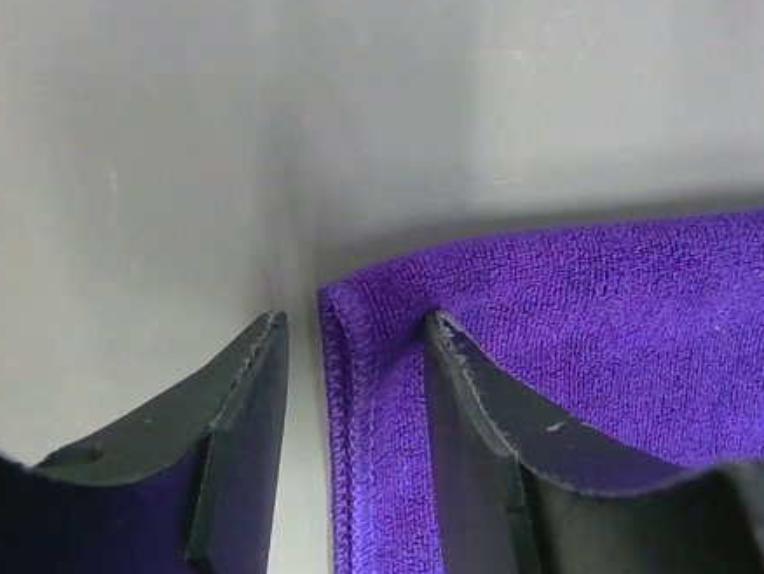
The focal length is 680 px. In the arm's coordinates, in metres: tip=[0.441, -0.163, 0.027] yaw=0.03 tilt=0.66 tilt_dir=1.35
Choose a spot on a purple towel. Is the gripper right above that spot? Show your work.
Purple towel: pixel (707, 341)
Spot straight below the gripper: (353, 329)
Offset right in the picture ~ 0.090 m
Offset up in the picture ~ -0.012 m
Picture right, in the arm's axes = (cos(yaw), sin(yaw)) = (cos(0.03), sin(0.03)) = (1.000, 0.030)
Picture up, in the arm's axes = (-sin(yaw), cos(yaw)) = (-0.030, 1.000)
Move = offset right * picture right + offset up * picture up = 0.090 * (1.000, 0.030) + (-0.012) * (-0.030, 1.000) = (0.090, -0.009) m
Goal = tip + move = (0.441, -0.163) + (0.090, -0.009) = (0.531, -0.172) m
Distance to move = sqrt(0.090**2 + (-0.009)**2) = 0.090 m
Lined up (within 0.02 m)? 0.090 >= 0.02, so no
